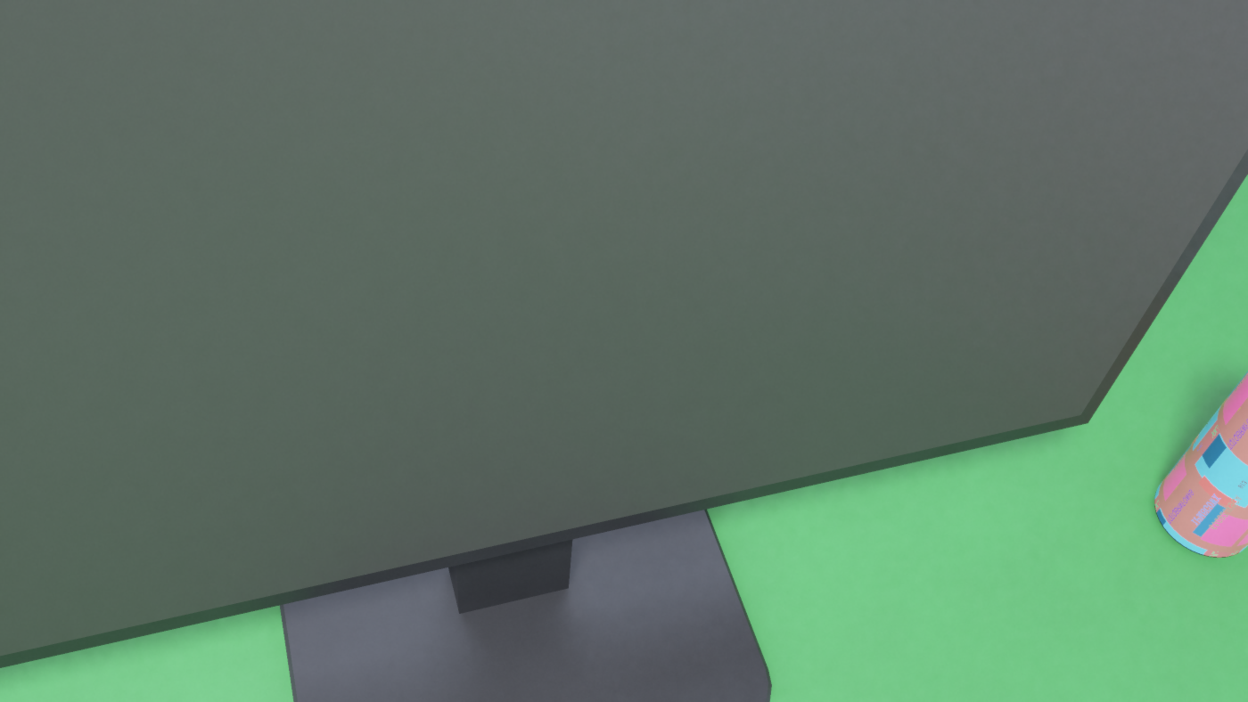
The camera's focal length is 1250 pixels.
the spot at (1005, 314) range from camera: 51.8 centimeters
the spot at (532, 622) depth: 60.9 centimeters
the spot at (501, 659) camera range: 59.6 centimeters
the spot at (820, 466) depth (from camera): 57.6 centimeters
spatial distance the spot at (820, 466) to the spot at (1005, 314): 11.2 centimeters
